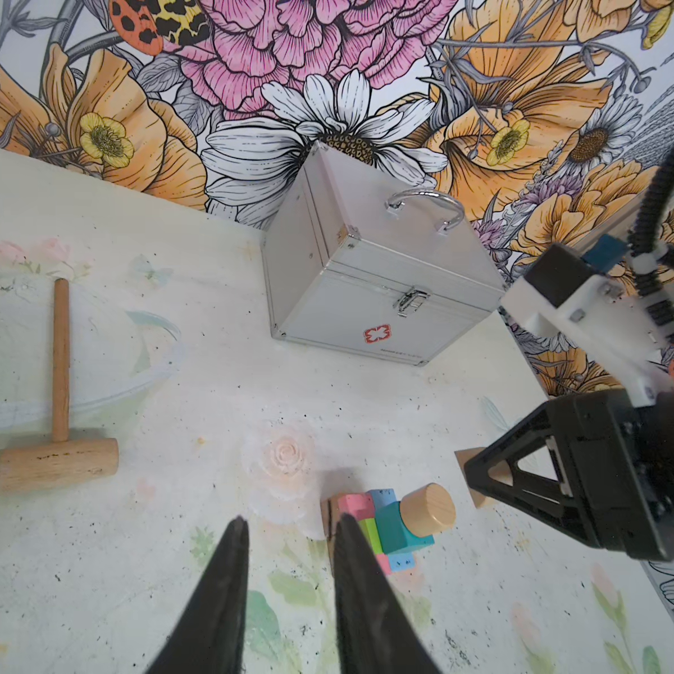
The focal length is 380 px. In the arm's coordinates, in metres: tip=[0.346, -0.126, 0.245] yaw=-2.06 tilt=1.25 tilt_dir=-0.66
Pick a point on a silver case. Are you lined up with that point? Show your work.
Silver case: at (375, 292)
Where the gripper would land if lowered straight down: (126, 641)
Error right in the image: about 0.164 m
Error up in the image: about 0.277 m
Image right, in the arm's axes = (cos(yaw), sin(yaw)) = (cos(-2.06), sin(-2.06)) = (-0.470, -0.883)
Image up, in the arm's axes = (-sin(yaw), cos(yaw)) = (0.883, -0.470)
Move = error right * image right + error up * image up = 0.164 * (-0.470, -0.883) + 0.277 * (0.883, -0.470) = (0.168, -0.275) m
Goal = tip + move = (0.346, -0.126) + (0.168, -0.275) = (0.514, -0.401) m
Length of the move = sqrt(0.168^2 + (-0.275)^2) = 0.322 m
Lined up (within 0.02 m)? 0.322 >= 0.02, so no
